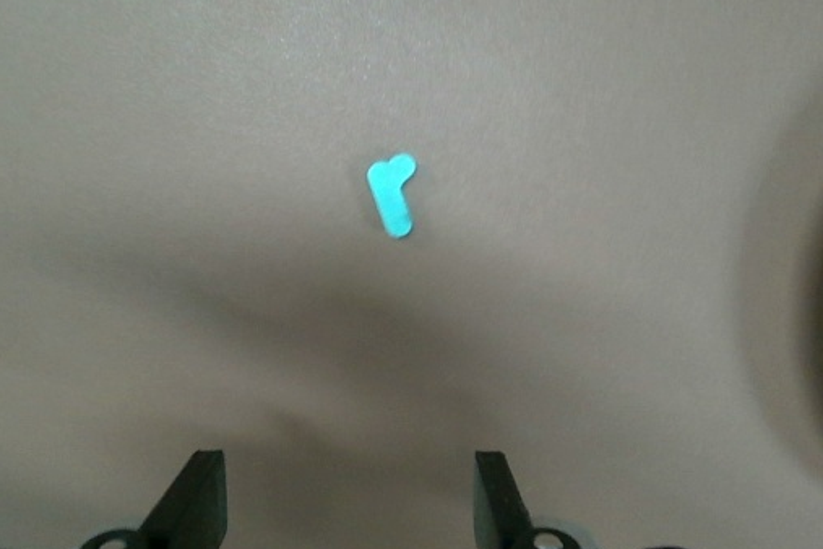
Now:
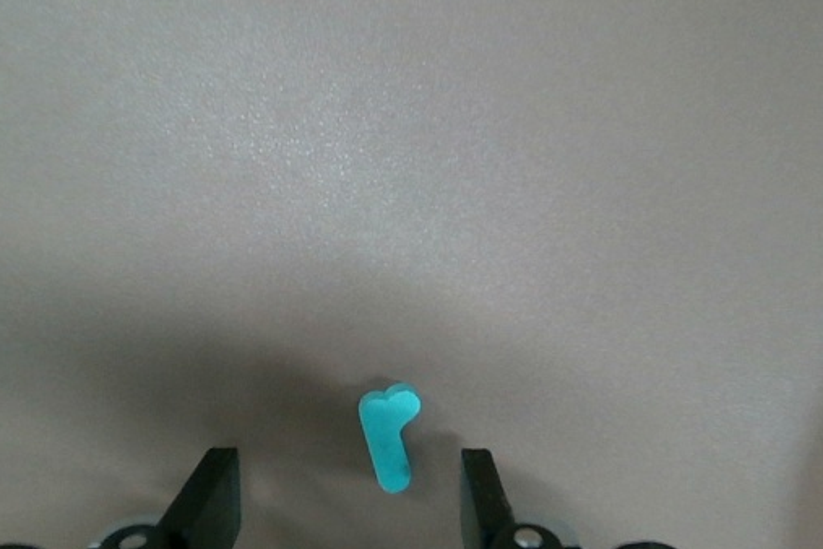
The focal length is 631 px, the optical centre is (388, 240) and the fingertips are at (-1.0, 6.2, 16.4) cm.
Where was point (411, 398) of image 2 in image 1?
[407, 160]
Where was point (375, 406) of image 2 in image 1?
[379, 167]
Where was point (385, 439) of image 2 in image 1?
[389, 193]
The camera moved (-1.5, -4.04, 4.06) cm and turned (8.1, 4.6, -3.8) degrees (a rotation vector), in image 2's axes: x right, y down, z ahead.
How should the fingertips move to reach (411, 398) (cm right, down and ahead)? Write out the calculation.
Same point in image 1: (407, 160)
Lens distortion: small
Without the rotation = (407, 160) rotated by (-8.1, -4.6, 3.8) degrees = (359, 249)
Shift in y = 249 − 398 = -149 px
Pixels from centre = 249 − 240 = 9 px
Depth = (focal length × move down − pixels from centre × move ahead) / shift = (631 × (-4.04) − 9 × 4.06) / (-149) = (-2549.24 − 36.54) / (-149) = -2585.78 / (-149) = 17.4 cm
Right of the camera = (x − centre x) × depth / focal length = (411 − 388) × 17.4 / 631 = 0.6 cm
Down from the camera = (y − centre y) × depth / focal length = (398 − 240) × 17.4 / 631 = 4.4 cm
From the fingertips = (right, down, depth) − fingertips = (0.6, 4.4, 17.4) − (-1.0, 6.2, 16.4) = (1.6, -1.8, 1.0) cm
Between the fingers? maybe
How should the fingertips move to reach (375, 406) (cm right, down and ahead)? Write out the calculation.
Same point in image 1: (379, 167)
Lens distortion: small
Without the rotation = (379, 167) rotated by (-8.1, -4.6, 3.8) degrees = (330, 254)
Shift in y = 254 − 406 = -152 px
Pixels from centre = 254 − 240 = 14 px
Depth = (focal length × move down − pixels from centre × move ahead) / shift = (631 × (-4.04) − 14 × 4.06) / (-152) = (-2549.24 − 56.84) / (-152) = -2606.08 / (-152) = 17.1 cm
Right of the camera = (x − centre x) × depth / focal length = (375 − 388) × 17.1 / 631 = -0.4 cm
Down from the camera = (y − centre y) × depth / focal length = (406 − 240) × 17.1 / 631 = 4.5 cm
From the fingertips = (right, down, depth) − fingertips = (-0.4, 4.5, 17.1) − (-1.0, 6.2, 16.4) = (0.6, -1.7, 0.7) cm
Between the fingers? maybe
